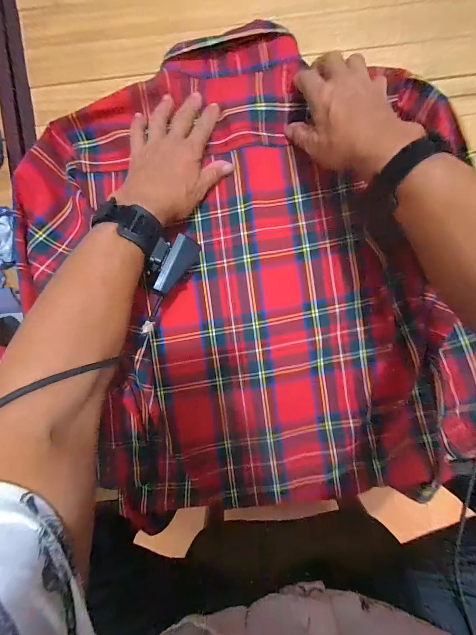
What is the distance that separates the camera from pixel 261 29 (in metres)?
0.32

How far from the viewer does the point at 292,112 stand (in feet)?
1.12

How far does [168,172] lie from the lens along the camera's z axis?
0.28m

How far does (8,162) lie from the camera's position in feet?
1.15

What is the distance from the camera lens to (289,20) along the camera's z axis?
24.99 inches

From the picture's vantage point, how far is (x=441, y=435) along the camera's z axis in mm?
351

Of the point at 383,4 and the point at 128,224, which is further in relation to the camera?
the point at 383,4

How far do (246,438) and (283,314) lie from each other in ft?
0.57

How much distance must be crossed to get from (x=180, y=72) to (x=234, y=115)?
0.08 meters

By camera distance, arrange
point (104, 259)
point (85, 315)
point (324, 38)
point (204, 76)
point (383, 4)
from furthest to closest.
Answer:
point (324, 38), point (383, 4), point (204, 76), point (104, 259), point (85, 315)

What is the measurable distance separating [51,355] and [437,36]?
37.28 inches

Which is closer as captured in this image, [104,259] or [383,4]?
[104,259]

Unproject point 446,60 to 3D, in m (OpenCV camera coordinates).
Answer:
(0.471, -0.579, 0.596)

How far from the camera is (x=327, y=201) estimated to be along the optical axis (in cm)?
35.1

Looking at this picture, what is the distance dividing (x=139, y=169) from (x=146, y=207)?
0.07 metres

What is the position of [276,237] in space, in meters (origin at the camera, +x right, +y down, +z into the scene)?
(0.051, -0.106, 0.351)

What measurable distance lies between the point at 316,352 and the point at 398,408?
0.13m

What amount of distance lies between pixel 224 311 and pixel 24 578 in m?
0.28

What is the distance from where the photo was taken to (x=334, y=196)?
0.35 m

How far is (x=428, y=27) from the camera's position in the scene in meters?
0.58

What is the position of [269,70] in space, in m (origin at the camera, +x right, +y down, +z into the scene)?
(0.040, -0.313, 0.335)

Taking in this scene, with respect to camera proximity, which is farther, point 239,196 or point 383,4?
point 383,4

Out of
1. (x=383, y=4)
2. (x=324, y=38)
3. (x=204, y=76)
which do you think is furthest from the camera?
(x=324, y=38)
